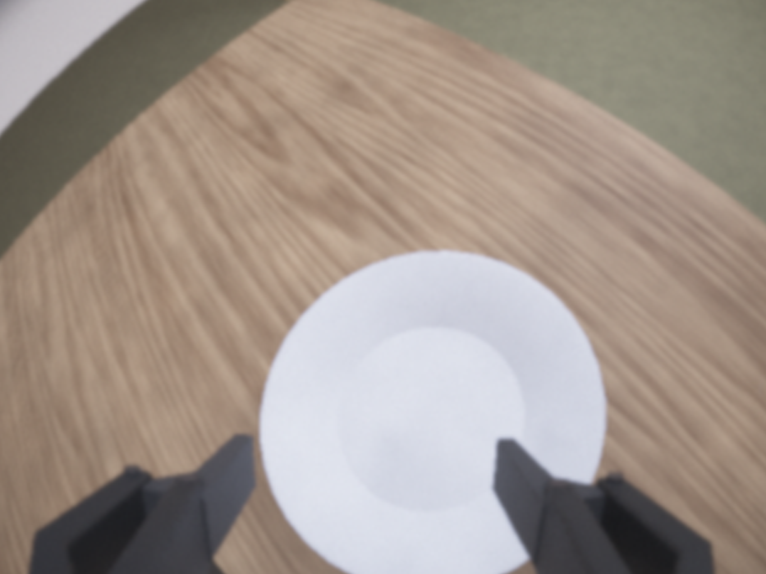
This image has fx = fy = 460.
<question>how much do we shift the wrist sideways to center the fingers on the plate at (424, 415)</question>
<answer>right by 2.4 centimeters</answer>
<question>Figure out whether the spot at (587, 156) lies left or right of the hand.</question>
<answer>right</answer>
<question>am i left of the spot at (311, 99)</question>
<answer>nope</answer>
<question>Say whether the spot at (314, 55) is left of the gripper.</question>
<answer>yep</answer>
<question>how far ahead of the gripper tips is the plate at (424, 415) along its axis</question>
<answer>8.1 centimeters</answer>
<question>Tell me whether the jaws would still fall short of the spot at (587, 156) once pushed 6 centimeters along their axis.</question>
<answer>yep</answer>
